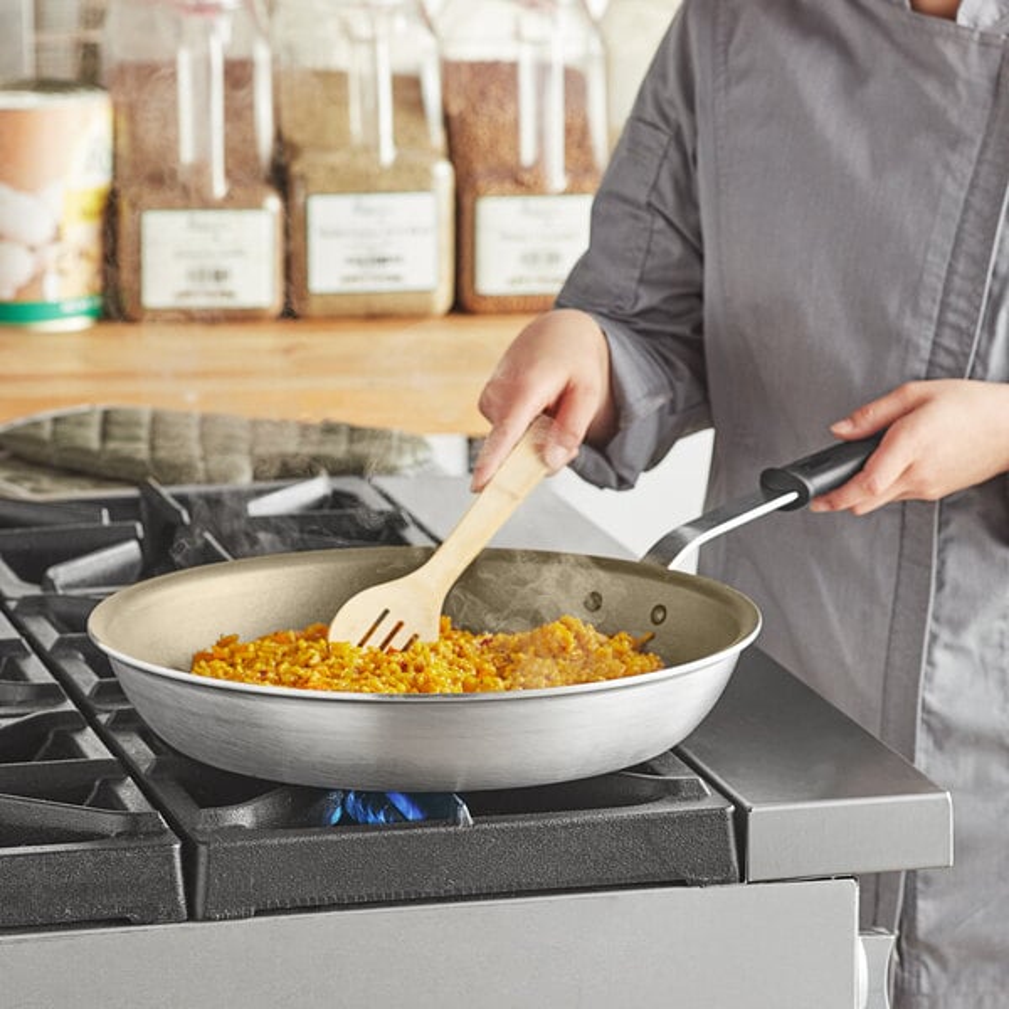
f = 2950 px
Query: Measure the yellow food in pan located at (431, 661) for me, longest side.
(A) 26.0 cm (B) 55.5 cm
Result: (A)
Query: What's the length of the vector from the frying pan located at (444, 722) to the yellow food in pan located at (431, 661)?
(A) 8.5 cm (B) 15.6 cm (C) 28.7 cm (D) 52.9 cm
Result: (B)
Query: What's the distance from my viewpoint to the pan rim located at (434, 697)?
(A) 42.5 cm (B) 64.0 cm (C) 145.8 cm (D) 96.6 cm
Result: (C)
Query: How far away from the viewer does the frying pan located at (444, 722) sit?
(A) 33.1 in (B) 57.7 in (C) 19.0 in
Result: (B)
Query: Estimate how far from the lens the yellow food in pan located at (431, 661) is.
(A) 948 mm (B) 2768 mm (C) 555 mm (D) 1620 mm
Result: (D)
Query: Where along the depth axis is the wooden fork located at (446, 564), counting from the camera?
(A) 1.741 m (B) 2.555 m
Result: (A)
